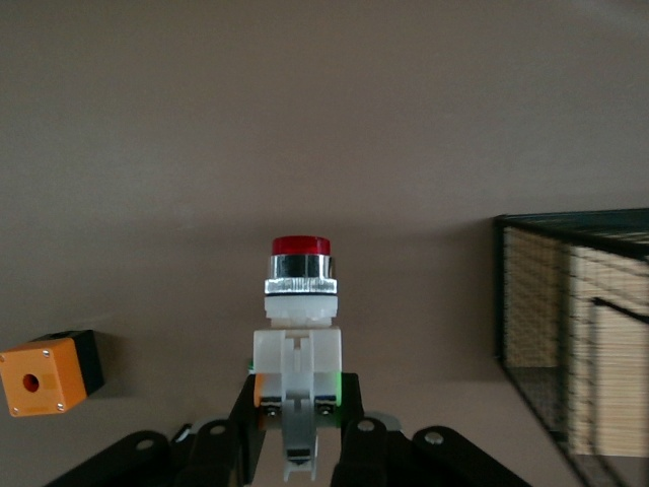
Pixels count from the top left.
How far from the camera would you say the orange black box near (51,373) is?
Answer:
Its depth is about 43.3 cm.
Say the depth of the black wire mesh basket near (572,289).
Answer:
The depth is 25.5 cm.
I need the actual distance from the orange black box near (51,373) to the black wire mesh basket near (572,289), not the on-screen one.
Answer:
My estimate is 51.3 cm.
